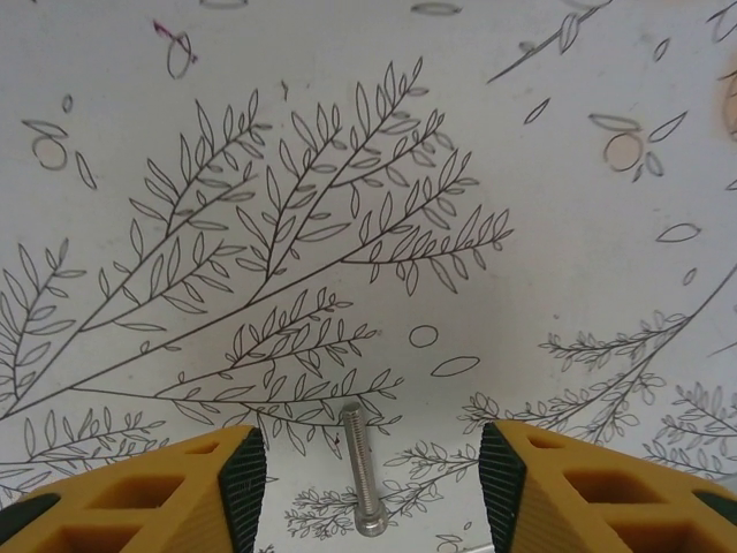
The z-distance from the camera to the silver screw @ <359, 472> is 109 mm.
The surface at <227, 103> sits 82 mm from the camera.
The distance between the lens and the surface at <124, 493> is 69 mm.
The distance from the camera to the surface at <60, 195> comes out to 86 mm.
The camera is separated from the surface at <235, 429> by 86 mm.
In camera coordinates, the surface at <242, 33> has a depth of 79 mm.
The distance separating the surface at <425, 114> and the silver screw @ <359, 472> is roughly 82 mm.
